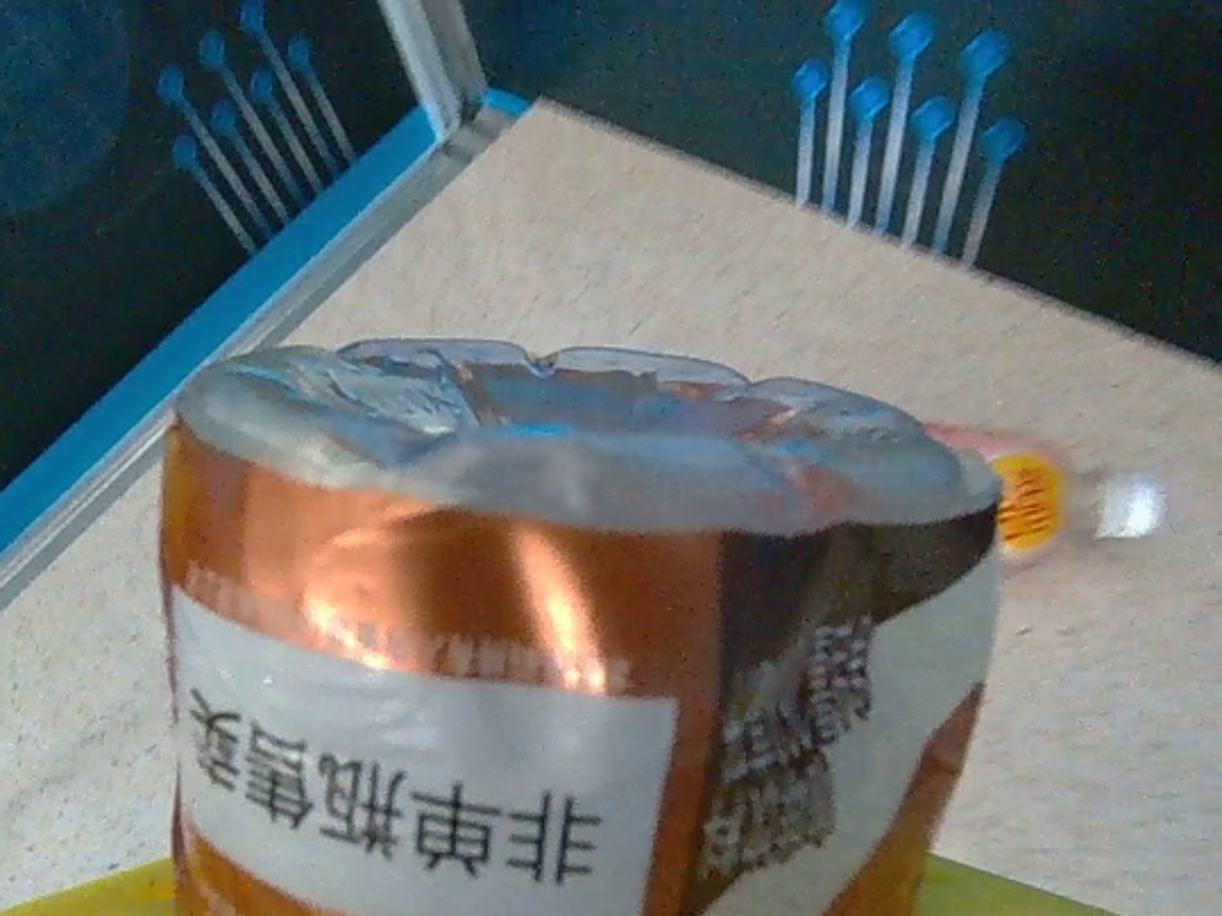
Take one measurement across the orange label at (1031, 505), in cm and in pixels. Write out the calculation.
Physical size ≈ 4.2 cm
Edges: (1025, 451), (1036, 548)
Size in pixels = √((1036 − 1025)² + (548 − 451)²) = 98 px
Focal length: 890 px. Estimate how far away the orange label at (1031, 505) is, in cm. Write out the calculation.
Distance from the camera = focal length × physical size ÷ size in pixels = 890 × 4.2 ÷ 98 = 38.1 cm
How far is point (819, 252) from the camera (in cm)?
54.0
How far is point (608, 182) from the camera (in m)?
0.61
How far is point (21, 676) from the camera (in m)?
0.55
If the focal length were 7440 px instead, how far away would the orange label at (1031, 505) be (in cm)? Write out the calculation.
Distance from the camera = focal length × physical size ÷ size in pixels = 7440 × 4.2 ÷ 98 = 318.9 cm
